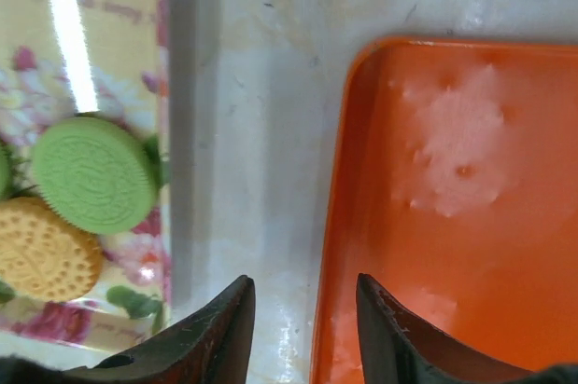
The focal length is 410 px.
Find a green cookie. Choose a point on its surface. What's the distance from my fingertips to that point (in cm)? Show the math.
Where the fingertips would meet: at (305, 282), depth: about 14.9 cm
Green cookie: at (92, 165), depth: about 14.2 cm
Ahead = object depth - fingertip depth = 14.2 - 14.9 = -0.7 cm
Right of the fingertips: about -7.5 cm
Down from the fingertips: about -4.2 cm
Total distance = sqrt(ahead^2 + right^2 + down^2) = sqrt((-0.7)^2 + (-7.5)^2 + (-4.2)^2) = 8.6 cm
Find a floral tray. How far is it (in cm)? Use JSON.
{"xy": [37, 61], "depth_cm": 13.3}
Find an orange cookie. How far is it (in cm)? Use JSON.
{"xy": [40, 253], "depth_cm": 16.1}
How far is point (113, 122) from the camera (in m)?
0.142
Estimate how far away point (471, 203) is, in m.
0.148
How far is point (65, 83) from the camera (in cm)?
13.6
